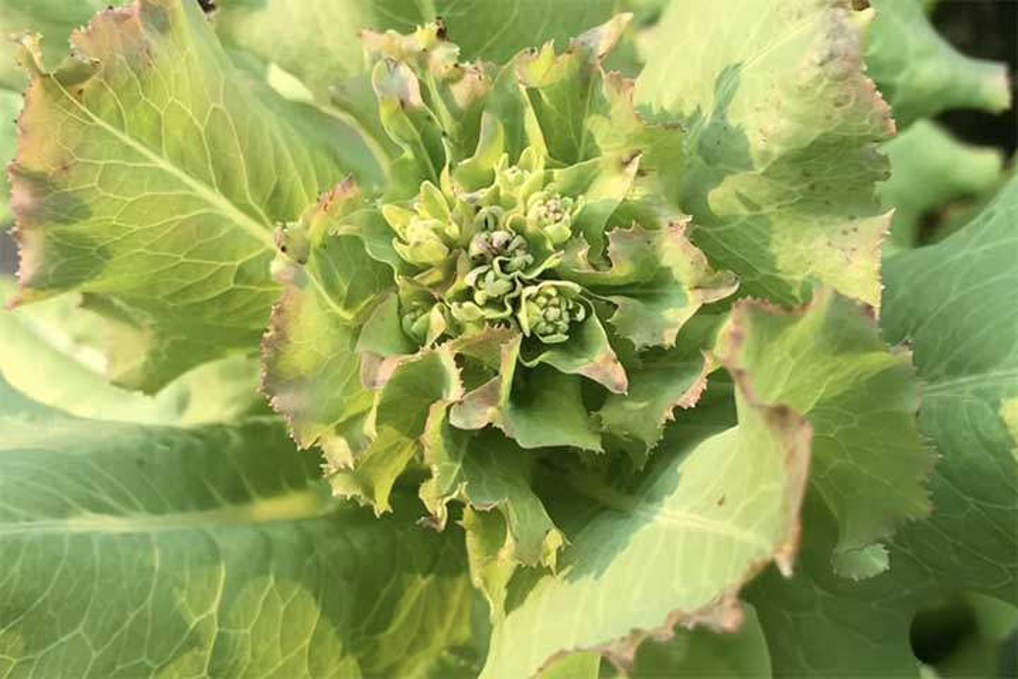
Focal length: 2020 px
Q1. The ruffled leaf at (840, 413) closer than 800 millimetres to the lens?
A1. yes

Q2. Please tell me the depth of the green flower bud at (550, 311) as seen from the camera. Use a full sentence.
A2. In this image, the depth of the green flower bud at (550, 311) is roughly 488 millimetres.

Q3. Judging from the image, how far is the ruffled leaf at (840, 413) from the green flower bud at (550, 311)? Use a full sentence.
A3. The actual distance between the ruffled leaf at (840, 413) and the green flower bud at (550, 311) is close to 73 millimetres.

